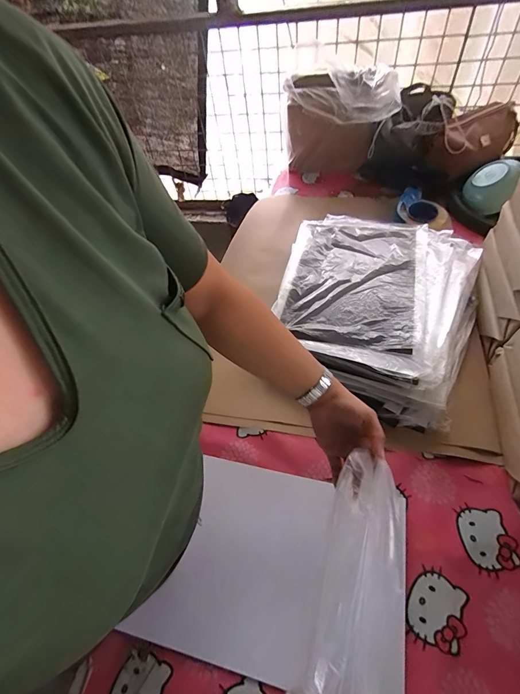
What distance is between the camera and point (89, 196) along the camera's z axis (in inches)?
8.11

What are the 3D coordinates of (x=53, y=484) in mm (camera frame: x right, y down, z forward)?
(-107, 71, 174)

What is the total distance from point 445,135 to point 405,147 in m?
0.099

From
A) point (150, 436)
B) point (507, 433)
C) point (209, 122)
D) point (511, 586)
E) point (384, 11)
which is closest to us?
point (150, 436)

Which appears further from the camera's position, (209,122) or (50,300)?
(209,122)

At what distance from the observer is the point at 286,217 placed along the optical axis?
3.227 ft

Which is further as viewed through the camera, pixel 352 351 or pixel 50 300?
pixel 352 351

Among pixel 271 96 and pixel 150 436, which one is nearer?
pixel 150 436

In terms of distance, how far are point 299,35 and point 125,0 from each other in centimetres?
62.0

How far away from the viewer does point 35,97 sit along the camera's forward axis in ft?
0.606

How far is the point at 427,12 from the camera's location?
832mm

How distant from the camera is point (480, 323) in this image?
68.6 cm

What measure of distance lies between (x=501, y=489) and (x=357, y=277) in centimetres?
44.5

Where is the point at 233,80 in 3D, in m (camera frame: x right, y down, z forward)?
(-0.081, -0.824, 1.042)

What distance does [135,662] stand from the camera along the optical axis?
0.436 meters

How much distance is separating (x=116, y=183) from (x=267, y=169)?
112.0 centimetres

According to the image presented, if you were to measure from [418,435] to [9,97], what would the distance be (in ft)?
2.070

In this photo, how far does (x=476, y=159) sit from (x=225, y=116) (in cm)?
78.0

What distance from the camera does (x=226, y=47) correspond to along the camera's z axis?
0.978 metres

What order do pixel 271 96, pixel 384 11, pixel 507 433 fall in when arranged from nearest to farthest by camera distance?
pixel 507 433 → pixel 384 11 → pixel 271 96

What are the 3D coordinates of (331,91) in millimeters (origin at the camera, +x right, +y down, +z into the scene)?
(197, -703, 929)

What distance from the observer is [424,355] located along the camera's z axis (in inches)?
22.92

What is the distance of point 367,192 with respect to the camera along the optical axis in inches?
41.97
